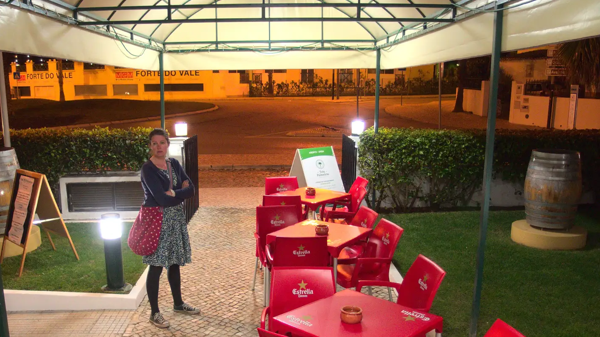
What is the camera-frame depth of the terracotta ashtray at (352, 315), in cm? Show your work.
Edges: (340, 314), (362, 314)
True size across the line of sight: about 13.9 cm
Apparent size = 362 - 340 = 22 px
Focal length: about 550 px
Depth = focal length * true size / apparent size = 550 * 13.9 / 22 = 347.5 cm
